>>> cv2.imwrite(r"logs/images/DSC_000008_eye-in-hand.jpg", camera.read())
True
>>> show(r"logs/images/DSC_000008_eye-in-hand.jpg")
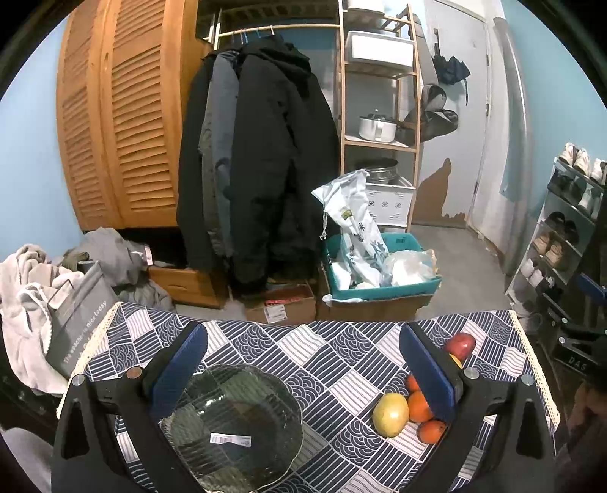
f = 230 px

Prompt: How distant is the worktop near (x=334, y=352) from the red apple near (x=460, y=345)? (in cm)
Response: About 27.1 cm.

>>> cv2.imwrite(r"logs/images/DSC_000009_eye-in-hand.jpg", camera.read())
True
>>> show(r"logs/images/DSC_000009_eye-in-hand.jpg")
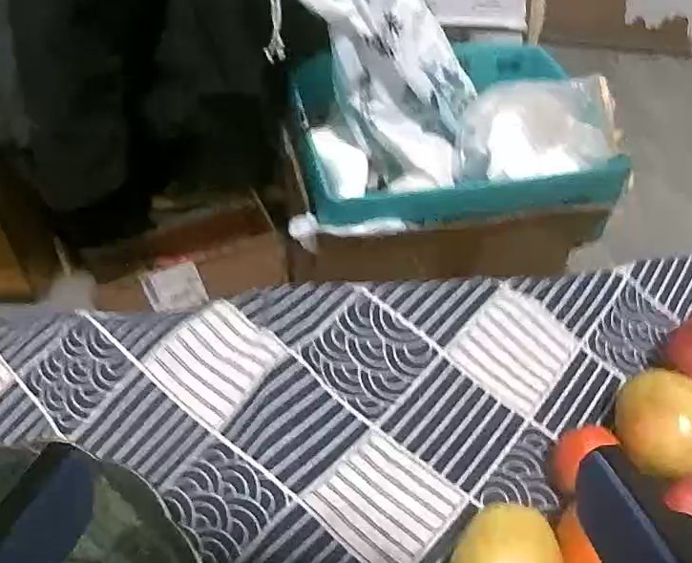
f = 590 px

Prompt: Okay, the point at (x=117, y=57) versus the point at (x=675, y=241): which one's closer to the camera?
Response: The point at (x=117, y=57).

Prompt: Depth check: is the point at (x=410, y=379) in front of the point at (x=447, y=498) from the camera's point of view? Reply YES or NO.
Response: NO.

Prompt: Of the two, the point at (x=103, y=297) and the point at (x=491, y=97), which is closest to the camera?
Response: The point at (x=491, y=97).

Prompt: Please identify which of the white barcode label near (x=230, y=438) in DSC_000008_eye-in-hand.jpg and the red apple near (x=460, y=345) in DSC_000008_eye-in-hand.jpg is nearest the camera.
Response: The white barcode label.

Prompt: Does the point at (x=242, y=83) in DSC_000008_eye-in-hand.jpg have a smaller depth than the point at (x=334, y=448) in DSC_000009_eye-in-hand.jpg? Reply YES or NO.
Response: NO.

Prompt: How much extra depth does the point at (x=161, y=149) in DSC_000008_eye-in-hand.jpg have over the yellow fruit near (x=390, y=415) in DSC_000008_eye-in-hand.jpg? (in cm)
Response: About 31.8 cm.

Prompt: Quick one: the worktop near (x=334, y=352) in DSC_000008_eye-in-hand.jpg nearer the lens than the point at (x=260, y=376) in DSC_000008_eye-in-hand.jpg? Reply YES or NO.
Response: NO.

